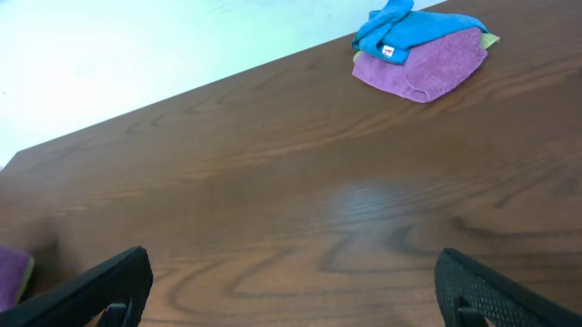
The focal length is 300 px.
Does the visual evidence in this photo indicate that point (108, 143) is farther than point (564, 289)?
Yes

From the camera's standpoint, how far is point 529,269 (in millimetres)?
303

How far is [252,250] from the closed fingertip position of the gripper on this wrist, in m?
0.359

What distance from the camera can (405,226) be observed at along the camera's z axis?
1.242 feet

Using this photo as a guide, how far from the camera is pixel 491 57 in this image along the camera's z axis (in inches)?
20.13

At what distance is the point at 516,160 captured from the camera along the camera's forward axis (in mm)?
381

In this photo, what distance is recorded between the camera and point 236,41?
0.750 meters

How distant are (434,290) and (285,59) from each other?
2.033ft

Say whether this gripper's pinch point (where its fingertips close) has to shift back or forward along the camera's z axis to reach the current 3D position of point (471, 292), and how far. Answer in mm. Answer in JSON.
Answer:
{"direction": "back", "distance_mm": 18}

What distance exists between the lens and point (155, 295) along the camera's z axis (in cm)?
44.6

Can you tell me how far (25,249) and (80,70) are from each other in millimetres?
472

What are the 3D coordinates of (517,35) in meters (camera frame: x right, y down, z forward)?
(0.409, -0.225, 0.521)

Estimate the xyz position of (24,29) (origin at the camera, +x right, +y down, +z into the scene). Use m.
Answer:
(-0.653, -0.328, 0.724)

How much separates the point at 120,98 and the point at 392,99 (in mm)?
764

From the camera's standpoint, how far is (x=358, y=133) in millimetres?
509

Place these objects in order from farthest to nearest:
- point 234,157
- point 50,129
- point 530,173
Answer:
point 50,129
point 234,157
point 530,173

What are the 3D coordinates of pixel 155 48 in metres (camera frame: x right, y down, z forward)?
(-0.346, -0.295, 0.761)

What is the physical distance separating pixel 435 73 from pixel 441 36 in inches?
3.06

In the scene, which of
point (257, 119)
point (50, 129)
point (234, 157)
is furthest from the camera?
point (50, 129)

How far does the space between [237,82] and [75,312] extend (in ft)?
2.460

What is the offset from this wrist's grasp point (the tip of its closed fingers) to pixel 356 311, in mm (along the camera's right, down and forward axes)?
(79, 136, 241)

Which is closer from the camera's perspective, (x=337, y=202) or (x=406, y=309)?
(x=406, y=309)

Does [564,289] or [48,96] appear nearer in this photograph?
[564,289]

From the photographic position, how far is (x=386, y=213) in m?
0.398

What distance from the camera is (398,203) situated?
402mm

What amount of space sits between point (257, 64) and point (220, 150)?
0.301m

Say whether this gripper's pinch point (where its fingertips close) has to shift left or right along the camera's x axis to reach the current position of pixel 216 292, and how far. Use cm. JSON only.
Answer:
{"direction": "left", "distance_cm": 10.0}
